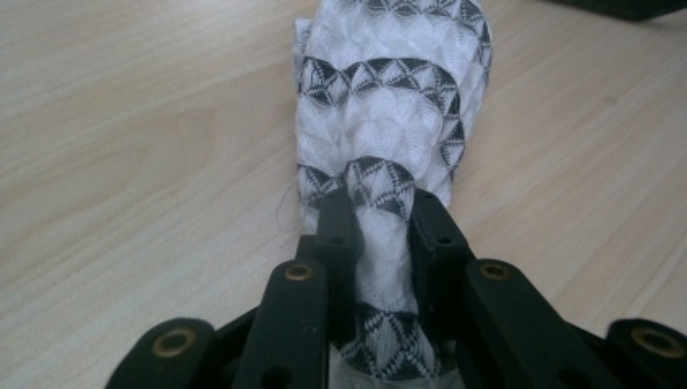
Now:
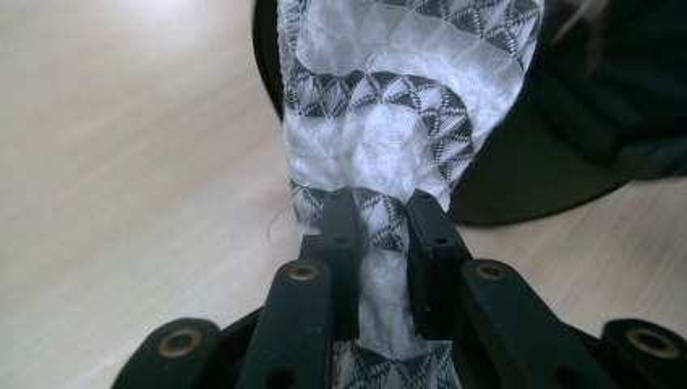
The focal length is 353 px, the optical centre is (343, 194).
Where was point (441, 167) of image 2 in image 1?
moved
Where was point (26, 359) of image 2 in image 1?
[152, 61]
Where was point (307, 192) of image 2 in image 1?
moved
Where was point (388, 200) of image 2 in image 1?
moved
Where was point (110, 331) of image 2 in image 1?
[236, 51]
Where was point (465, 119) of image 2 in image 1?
moved
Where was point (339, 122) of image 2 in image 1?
moved
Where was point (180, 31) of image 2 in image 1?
out of view
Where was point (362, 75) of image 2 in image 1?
moved
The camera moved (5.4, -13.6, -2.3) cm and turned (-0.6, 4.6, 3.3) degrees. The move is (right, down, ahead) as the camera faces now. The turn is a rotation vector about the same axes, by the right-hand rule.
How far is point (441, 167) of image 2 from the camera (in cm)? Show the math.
In image 1: it moved, so can't triangulate
Estimated depth ≈ 9.7 cm
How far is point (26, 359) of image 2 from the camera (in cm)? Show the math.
In image 1: (152, 61)
Lens distortion: small
Without the rotation = (152, 61) rotated by (0.6, -4.6, -3.3) degrees = (105, 63)
Shift in y = 63 - 359 = -296 px
Pixels from centre = 63 - 194 = -131 px
Depth = (focal length · move down - pixels from centre · move ahead) / shift = (353 · (-13.6) - (-131) · (-2.3)) / (-296) = (-4800.8 - 301.3) / (-296) = -5102.1 / (-296) = 17.2 cm
